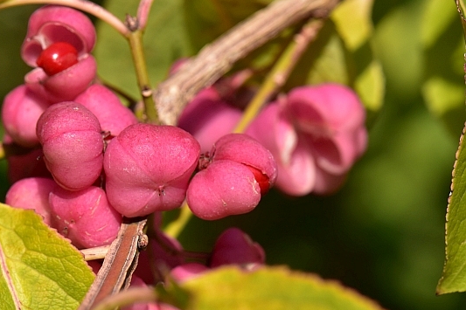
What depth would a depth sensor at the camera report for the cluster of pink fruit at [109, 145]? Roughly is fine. Around 12cm.
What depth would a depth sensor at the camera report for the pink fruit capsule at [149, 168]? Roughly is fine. Around 12cm.
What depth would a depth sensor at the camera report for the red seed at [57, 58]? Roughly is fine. Around 13cm.
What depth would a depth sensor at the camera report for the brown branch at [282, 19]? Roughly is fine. Around 16cm.
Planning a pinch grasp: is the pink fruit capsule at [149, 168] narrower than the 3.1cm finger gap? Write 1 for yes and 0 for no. 1
